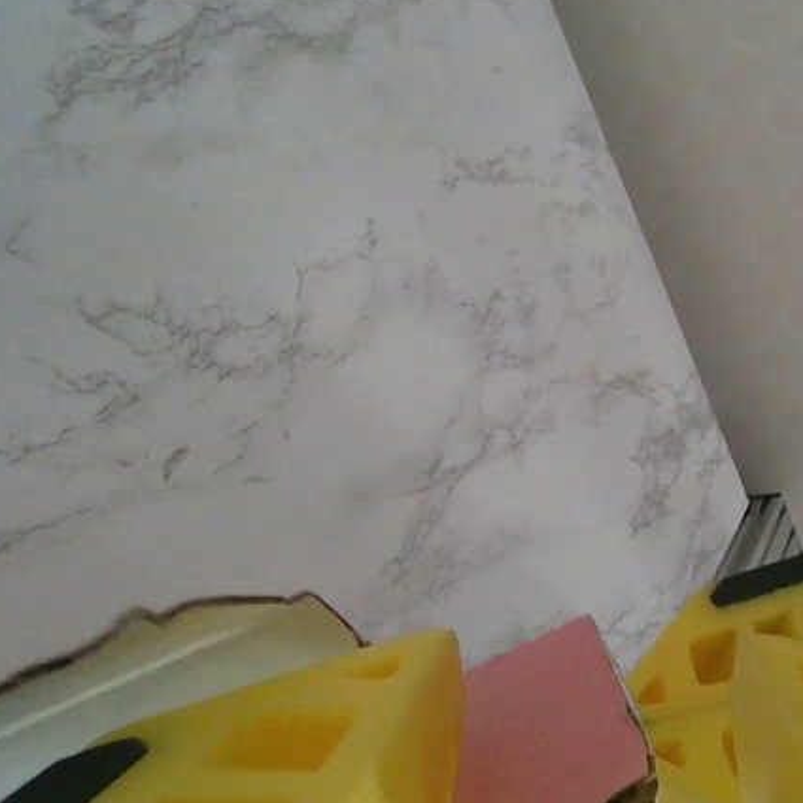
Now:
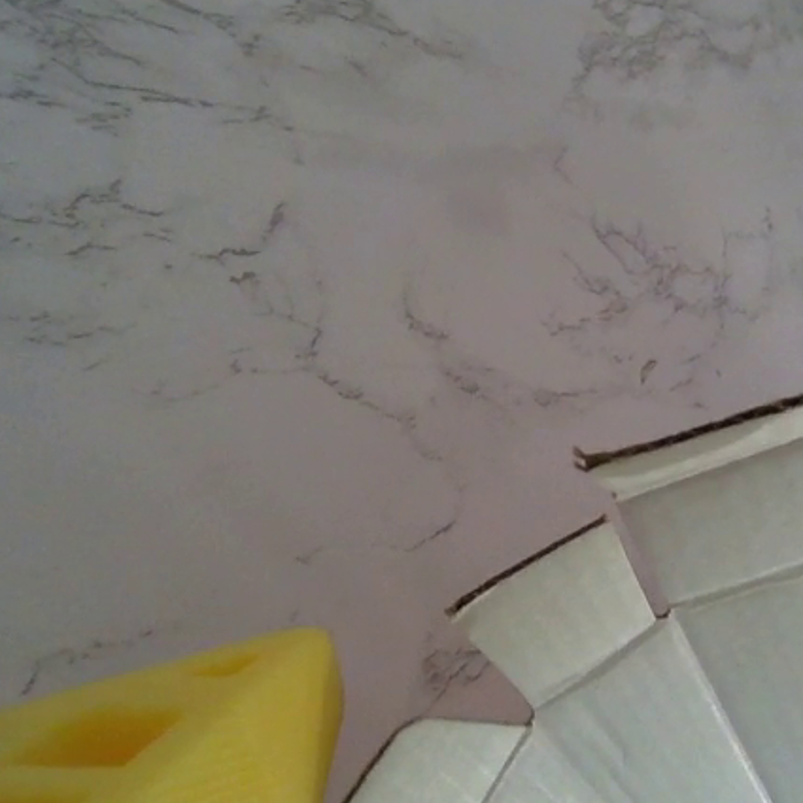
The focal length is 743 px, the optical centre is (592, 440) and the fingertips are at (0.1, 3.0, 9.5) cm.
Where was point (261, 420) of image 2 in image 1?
out of view
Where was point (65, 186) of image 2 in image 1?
out of view
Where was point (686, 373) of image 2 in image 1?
[236, 448]
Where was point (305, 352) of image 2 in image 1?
out of view
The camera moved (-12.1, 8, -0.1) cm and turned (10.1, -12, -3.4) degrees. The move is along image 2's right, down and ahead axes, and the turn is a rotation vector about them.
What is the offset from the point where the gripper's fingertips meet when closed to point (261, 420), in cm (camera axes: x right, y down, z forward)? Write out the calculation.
In image 1: out of view, so can't triangulate
Depth ≈ 18.8 cm
Right of the camera = (x - centre x) × depth / focal length = (261 - 592) × 18.8 / 743 = -8.4 cm
Down from the camera = (y - centre y) × depth / focal length = (420 - 440) × 18.8 / 743 = -0.5 cm
Offset = (right, down, depth) - fingertips = (-8.4, -0.5, 18.8) - (0.1, 3.0, 9.5) = (-8.5, -3.5, 9.3) cm
Between the fingers? no
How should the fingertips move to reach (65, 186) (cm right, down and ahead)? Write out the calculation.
In image 1: out of view, so can't triangulate
Depth ≈ 16.8 cm
Right of the camera ≈ -12.1 cm
Down from the camera ≈ -5.8 cm
Offset = (right, down, depth) - fingertips = (-12.1, -5.8, 16.8) - (0.1, 3.0, 9.5) = (-12.2, -8.8, 7.3) cm
Between the fingers? no
